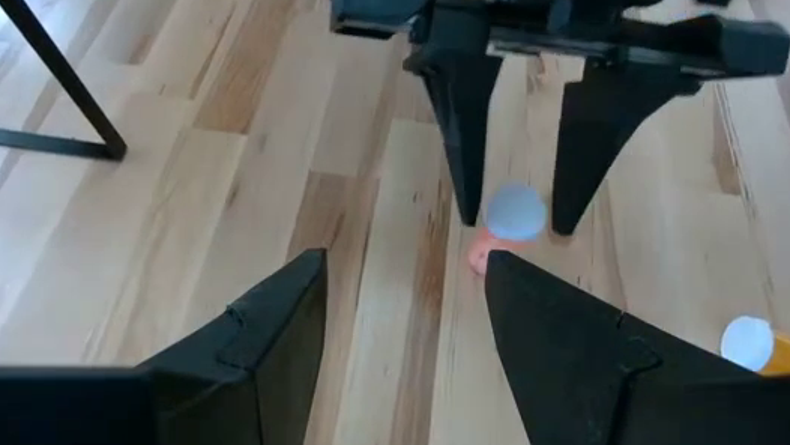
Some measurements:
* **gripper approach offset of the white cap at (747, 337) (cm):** 10.2
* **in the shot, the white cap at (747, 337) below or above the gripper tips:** below
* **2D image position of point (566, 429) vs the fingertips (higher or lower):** lower
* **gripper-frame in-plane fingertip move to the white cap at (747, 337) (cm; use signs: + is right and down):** +17.4, +9.4
